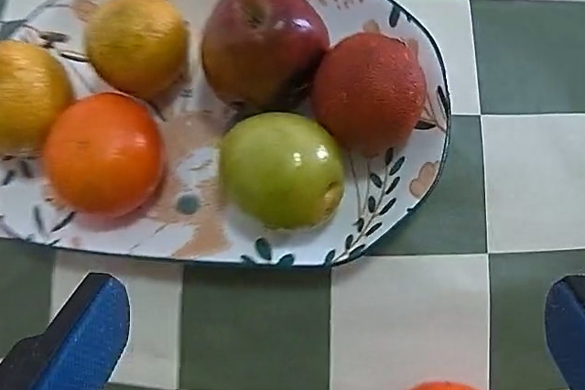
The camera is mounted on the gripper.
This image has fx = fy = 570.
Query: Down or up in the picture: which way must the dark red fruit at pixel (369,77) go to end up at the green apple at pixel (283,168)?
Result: Down.
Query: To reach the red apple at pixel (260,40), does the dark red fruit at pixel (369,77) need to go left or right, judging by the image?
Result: Left.
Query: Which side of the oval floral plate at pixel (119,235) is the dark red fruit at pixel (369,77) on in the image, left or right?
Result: Right.
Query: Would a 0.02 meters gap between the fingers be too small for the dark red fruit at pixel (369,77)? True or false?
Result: True.
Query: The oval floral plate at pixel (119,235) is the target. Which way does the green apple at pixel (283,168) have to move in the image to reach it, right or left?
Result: Left.
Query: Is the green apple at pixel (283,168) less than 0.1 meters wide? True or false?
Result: True.
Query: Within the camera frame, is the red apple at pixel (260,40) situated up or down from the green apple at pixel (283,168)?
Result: Up.
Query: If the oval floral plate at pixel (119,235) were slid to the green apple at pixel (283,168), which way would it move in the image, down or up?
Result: Up.
